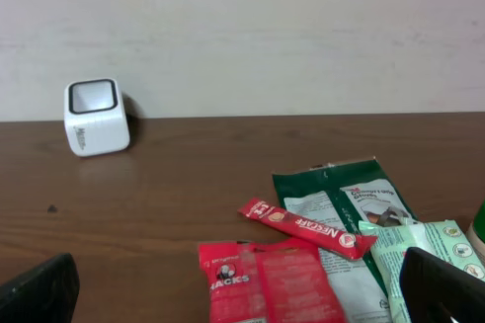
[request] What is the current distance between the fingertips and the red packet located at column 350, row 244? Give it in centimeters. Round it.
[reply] Around 22 centimeters.
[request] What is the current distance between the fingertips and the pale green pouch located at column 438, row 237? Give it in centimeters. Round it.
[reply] Around 25 centimeters.
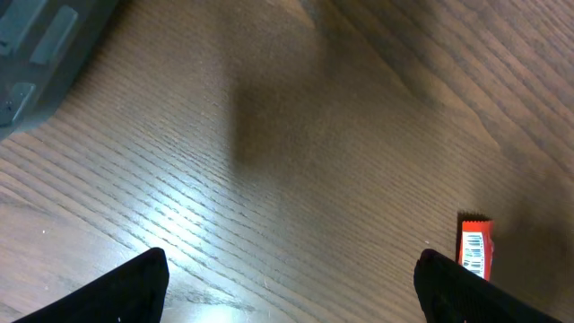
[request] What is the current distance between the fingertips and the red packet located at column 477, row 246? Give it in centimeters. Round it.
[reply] Around 19 centimeters.
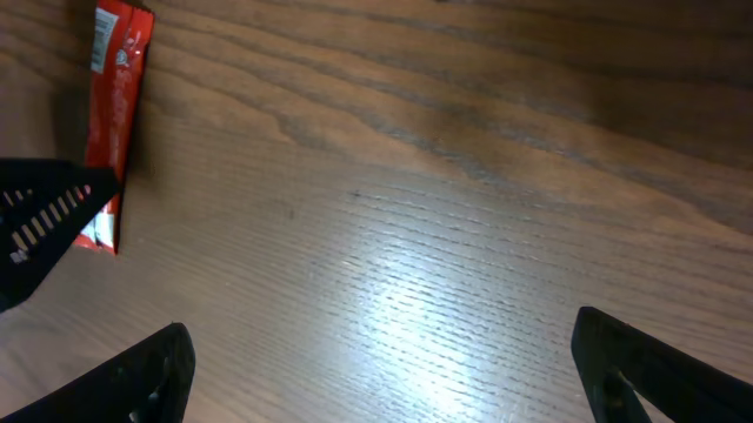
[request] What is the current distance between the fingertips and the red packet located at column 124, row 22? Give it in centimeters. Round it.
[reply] Around 22 centimeters.
